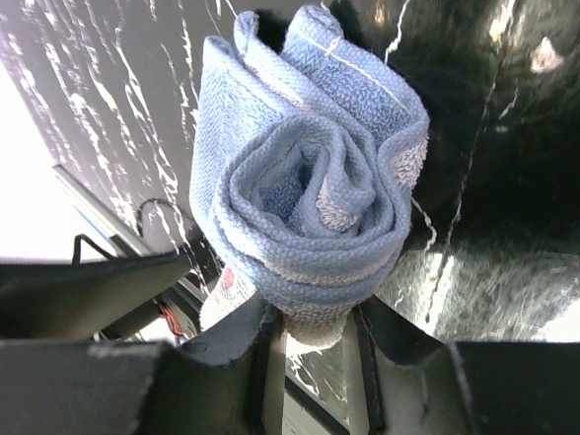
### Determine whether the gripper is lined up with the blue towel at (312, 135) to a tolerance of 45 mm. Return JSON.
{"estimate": false}

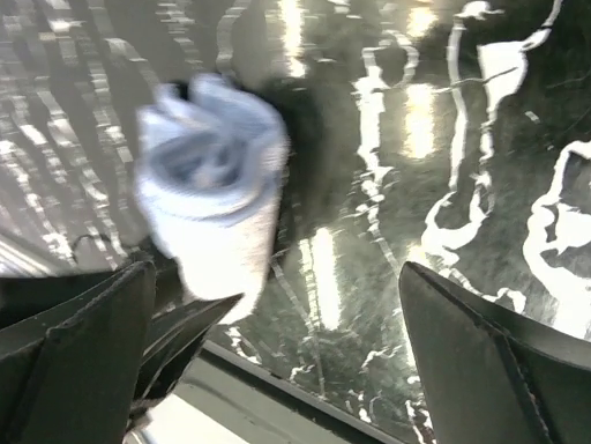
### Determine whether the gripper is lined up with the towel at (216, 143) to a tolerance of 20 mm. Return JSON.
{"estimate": false}

